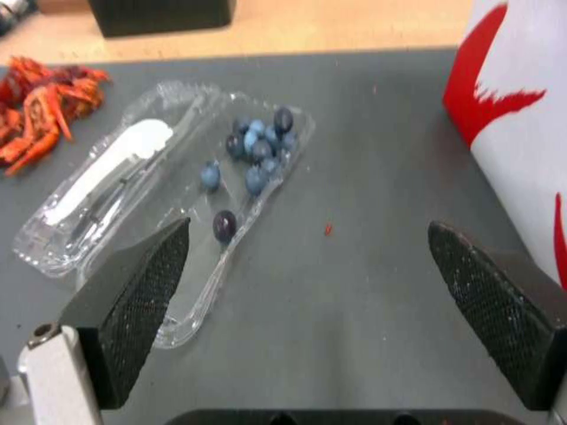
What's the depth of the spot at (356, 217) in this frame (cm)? 24.2cm from the camera.
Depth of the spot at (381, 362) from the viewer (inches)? Somewhere near 7.0in.
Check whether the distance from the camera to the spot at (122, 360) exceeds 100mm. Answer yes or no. no
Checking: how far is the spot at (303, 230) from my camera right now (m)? Roughly 0.237m from the viewpoint.
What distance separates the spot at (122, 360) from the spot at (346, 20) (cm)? Estimated: 50.6cm.
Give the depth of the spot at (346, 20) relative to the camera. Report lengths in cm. It's 47.3cm away.
